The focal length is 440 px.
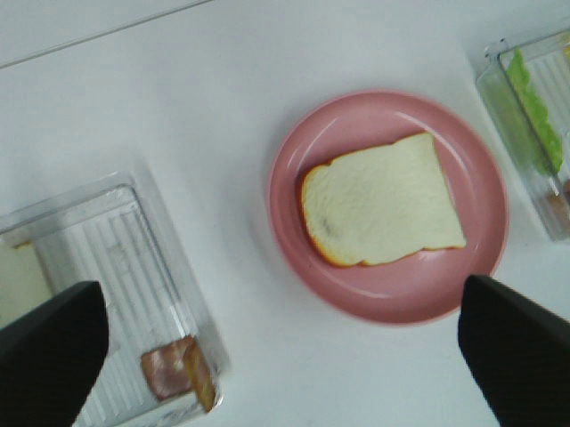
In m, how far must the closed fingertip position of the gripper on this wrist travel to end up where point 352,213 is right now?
0.261

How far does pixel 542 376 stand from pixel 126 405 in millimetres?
364

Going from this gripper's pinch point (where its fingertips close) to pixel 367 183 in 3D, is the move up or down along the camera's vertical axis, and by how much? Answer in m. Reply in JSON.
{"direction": "up", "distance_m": 0.041}

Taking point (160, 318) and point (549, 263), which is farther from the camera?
point (549, 263)

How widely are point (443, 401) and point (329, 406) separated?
100mm

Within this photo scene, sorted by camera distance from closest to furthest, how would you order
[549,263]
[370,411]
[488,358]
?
[488,358], [370,411], [549,263]

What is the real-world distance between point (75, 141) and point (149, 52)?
106mm

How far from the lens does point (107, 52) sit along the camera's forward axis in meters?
0.409

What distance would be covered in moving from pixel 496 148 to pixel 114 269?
0.367m

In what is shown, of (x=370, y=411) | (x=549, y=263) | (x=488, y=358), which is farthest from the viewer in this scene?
(x=549, y=263)

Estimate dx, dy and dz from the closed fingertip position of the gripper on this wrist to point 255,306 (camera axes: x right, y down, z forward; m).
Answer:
(-0.024, 0.067, 0.266)

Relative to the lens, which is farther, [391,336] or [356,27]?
[356,27]

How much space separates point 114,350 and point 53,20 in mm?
303

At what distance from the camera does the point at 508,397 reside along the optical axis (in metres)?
0.100

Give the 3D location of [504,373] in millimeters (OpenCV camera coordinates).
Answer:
(51, 41, 101)

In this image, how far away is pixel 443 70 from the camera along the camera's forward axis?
0.428m

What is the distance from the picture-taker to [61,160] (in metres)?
0.393

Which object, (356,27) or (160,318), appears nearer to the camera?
(160,318)

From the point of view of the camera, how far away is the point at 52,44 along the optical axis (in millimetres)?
406

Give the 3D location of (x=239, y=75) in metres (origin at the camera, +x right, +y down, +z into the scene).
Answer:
(-0.041, -0.112, 0.414)

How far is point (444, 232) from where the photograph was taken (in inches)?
14.95

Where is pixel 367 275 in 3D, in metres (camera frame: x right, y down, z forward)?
(0.074, 0.071, 0.387)

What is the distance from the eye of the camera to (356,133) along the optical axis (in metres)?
0.405

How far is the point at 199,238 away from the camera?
391 millimetres

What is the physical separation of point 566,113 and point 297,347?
13.37 inches

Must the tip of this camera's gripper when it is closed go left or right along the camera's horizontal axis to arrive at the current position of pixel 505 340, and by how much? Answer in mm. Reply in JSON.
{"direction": "right", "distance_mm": 50}

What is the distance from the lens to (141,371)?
37.4 centimetres
